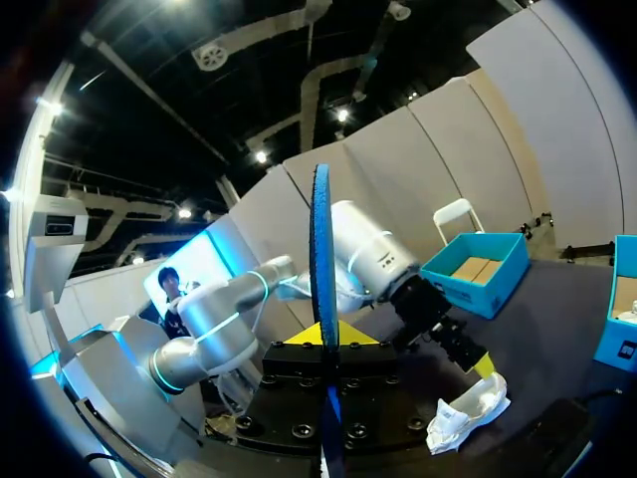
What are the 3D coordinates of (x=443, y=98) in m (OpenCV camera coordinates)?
(1.148, -1.521, 1.550)

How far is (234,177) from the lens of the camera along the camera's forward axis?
16.539ft

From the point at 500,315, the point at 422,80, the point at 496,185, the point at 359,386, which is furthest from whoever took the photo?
the point at 422,80

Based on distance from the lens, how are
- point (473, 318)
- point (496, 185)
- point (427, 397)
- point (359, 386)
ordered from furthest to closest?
1. point (496, 185)
2. point (473, 318)
3. point (427, 397)
4. point (359, 386)

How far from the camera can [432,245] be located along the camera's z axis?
2.063m

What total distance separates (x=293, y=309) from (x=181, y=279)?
1223 millimetres

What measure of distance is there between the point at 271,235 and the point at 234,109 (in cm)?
336.3

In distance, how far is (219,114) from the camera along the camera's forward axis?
3156mm

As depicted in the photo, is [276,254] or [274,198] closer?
[274,198]

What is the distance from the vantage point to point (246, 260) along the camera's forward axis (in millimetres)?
1991

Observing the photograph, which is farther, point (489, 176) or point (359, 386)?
point (489, 176)

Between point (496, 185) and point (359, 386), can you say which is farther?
point (496, 185)

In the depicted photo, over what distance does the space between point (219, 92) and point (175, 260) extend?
3.142 m

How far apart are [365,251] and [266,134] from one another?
5219mm

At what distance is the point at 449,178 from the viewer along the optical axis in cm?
185.2

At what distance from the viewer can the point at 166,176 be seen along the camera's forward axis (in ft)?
11.548

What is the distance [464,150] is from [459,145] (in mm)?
72

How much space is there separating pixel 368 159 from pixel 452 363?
1.931 m

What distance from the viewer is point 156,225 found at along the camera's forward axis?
4.389 m

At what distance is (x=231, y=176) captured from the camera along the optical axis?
496.6 cm

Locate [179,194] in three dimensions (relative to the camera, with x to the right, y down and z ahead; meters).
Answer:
(-3.991, -1.311, 4.301)

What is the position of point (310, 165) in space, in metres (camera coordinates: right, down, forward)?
(-0.199, -0.699, 1.757)

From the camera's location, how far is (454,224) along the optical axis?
193.7 centimetres
